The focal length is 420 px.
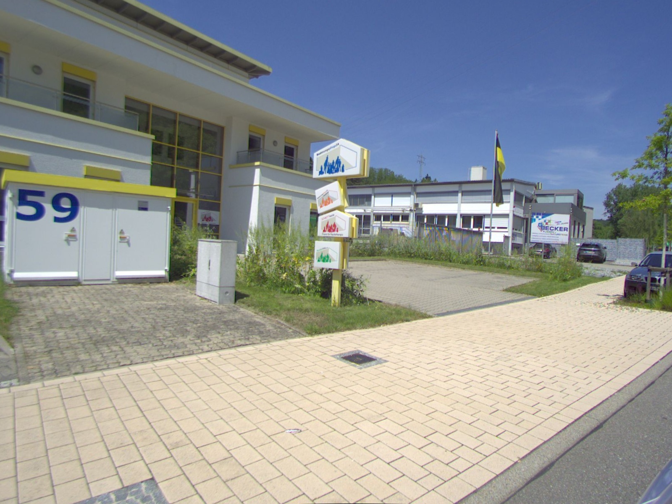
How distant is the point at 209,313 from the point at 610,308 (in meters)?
8.96

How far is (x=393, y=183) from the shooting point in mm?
44270

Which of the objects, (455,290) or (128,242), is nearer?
(128,242)

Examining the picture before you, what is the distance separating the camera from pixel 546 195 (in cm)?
4206

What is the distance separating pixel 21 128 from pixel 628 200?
16.8 m

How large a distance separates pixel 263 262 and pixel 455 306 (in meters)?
4.45

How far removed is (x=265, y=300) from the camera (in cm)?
782

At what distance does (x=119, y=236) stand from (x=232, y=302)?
10.6 feet

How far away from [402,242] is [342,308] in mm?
19594

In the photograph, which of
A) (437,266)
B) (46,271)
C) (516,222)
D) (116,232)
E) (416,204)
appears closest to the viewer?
(46,271)

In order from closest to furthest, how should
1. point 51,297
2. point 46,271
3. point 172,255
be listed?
point 51,297 < point 46,271 < point 172,255

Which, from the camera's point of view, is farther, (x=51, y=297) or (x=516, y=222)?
(x=516, y=222)

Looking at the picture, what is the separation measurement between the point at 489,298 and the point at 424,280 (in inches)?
125

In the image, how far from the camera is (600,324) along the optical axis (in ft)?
25.2

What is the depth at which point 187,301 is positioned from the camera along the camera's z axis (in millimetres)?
7766

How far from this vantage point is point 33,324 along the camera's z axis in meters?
5.80

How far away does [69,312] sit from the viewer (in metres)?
6.52

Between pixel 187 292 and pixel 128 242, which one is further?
pixel 128 242

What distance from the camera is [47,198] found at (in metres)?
8.33

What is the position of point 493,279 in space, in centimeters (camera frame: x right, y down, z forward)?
(590, 97, 1532)

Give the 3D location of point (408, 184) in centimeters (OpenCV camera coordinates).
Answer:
(773, -687, 4373)

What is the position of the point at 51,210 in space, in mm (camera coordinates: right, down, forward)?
(-5540, -786, 8380)

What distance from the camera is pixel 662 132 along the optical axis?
406 inches
